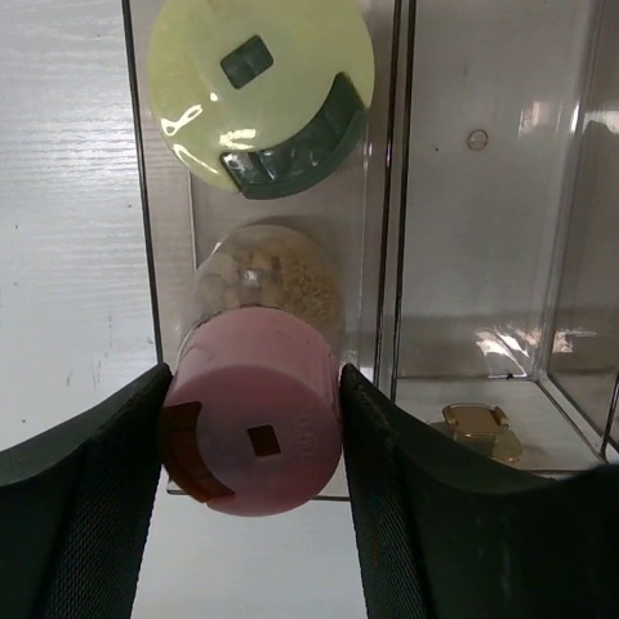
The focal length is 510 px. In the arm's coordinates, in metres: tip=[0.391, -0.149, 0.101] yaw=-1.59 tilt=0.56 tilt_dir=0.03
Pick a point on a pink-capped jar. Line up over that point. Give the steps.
Pink-capped jar: pixel (249, 422)
Where the gripper would land: (252, 370)
Error right in the picture ~ 0.002 m
Error up in the picture ~ 0.001 m
Picture right, in the arm's axes = (cos(yaw), sin(yaw)) = (cos(-1.59), sin(-1.59)) = (-0.019, -1.000)
Picture up, in the arm's axes = (-sin(yaw), cos(yaw)) = (1.000, -0.019)
Move = error right * picture right + error up * picture up = 0.002 * (-0.019, -1.000) + 0.001 * (1.000, -0.019) = (0.001, -0.002) m
Goal = tip + move = (0.391, -0.149) + (0.001, -0.002) = (0.392, -0.151) m
Length of the move = sqrt(0.001**2 + (-0.002)**2) = 0.002 m
Already lined up (within 0.02 m)? 0.002 < 0.02, so yes
